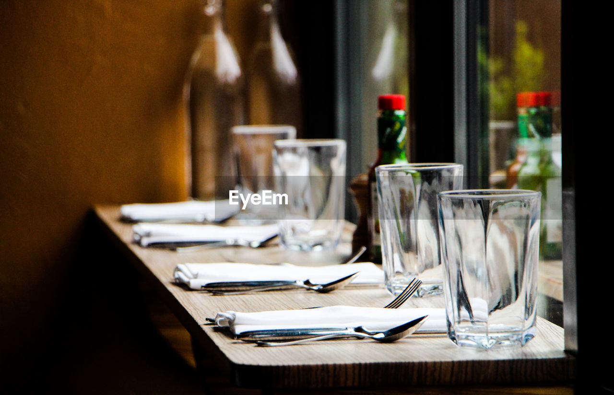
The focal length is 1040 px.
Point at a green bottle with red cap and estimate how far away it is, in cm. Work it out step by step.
Position in the image: (385, 157)
Edges: (370, 259), (396, 94)
Size in pixels = sqrt((396 - 370)^2 + (259 - 94)^2) = 167 px
Actual size ≈ 17.5 cm
Depth = focal length * actual size / size in pixels = 1040 * 17.5 / 167 = 109.0 cm
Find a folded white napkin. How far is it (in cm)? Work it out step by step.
Position in the image: (331, 318)
Edges: (215, 320), (444, 316)
Size in pixels = sqrt((444 - 215)^2 + (320 - 316)^2) = 229 px
Actual size ≈ 18.1 cm
Depth = focal length * actual size / size in pixels = 1040 * 18.1 / 229 = 82.2 cm
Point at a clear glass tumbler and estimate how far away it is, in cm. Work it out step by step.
Position in the image: (490, 265)
Edges: (489, 190), (491, 346)
Size in pixels = sqrt((491 - 489)^2 + (346 - 190)^2) = 156 px
Actual size ≈ 11.8 cm
Depth = focal length * actual size / size in pixels = 1040 * 11.8 / 156 = 78.7 cm
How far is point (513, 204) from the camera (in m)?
0.774
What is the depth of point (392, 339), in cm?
80.0
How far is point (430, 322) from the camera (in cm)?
83.0
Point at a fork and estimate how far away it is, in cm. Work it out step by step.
Position in the image: (390, 305)
Edges: (206, 323), (420, 284)
Size in pixels = sqrt((420 - 206)^2 + (323 - 284)^2) = 218 px
Actual size ≈ 18.6 cm
Depth = focal length * actual size / size in pixels = 1040 * 18.6 / 218 = 88.7 cm
